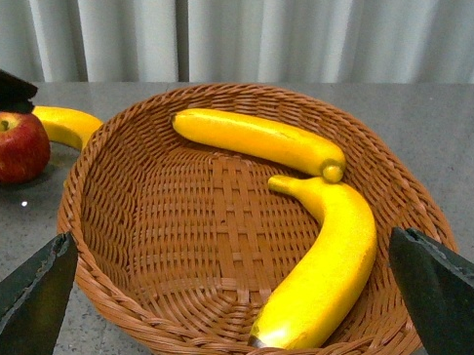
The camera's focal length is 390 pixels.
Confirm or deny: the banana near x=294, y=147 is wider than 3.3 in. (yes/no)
no
